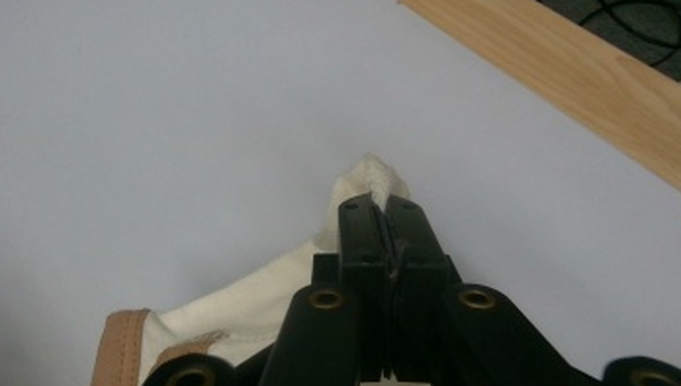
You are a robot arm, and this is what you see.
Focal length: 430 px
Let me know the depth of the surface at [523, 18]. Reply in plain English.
306 mm or so.

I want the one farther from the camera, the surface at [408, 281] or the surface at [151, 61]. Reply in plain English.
The surface at [151, 61], I'd say.

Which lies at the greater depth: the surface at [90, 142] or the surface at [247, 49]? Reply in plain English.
The surface at [247, 49] is deeper.

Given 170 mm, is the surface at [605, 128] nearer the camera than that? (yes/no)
no

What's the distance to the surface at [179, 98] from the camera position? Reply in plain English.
Estimated at 238 mm.

